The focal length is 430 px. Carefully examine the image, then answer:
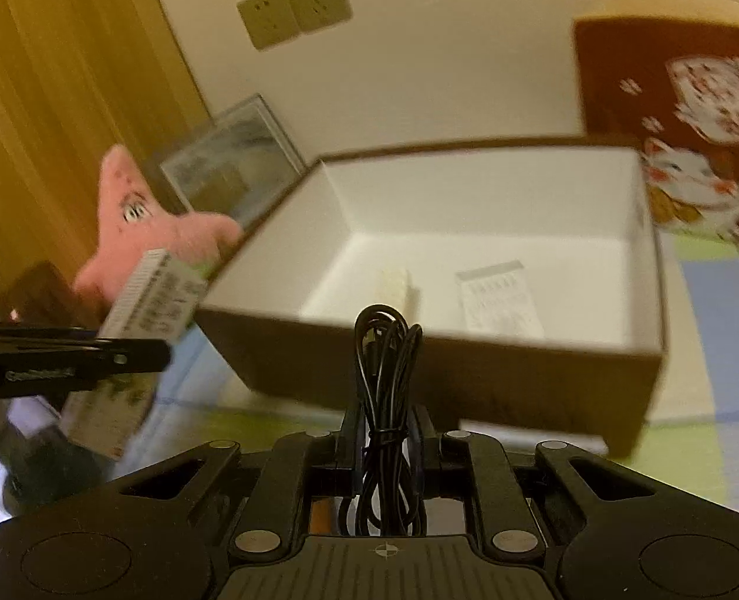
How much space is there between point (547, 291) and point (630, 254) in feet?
0.32

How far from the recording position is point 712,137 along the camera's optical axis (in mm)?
289

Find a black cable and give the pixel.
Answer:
(387, 373)

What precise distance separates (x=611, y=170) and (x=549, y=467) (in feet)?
1.19

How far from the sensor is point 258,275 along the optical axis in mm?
414

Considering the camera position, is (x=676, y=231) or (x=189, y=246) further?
(x=189, y=246)

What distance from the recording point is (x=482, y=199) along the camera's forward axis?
17.14 inches

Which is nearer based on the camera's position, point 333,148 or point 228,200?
point 228,200

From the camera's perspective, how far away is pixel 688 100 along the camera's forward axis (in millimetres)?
284

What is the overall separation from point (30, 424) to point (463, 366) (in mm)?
382

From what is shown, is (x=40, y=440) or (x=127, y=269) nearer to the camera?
(x=40, y=440)

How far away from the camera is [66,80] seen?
42.3 cm

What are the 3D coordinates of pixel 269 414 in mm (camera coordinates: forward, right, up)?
(385, -92, -104)

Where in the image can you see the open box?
[445, 368]

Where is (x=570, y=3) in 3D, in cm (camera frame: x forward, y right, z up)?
(44.1, 26.3, 39.7)

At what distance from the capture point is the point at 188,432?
0.40 meters

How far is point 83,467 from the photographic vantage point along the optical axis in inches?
13.54

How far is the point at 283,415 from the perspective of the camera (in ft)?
1.25

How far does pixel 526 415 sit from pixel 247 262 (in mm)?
277
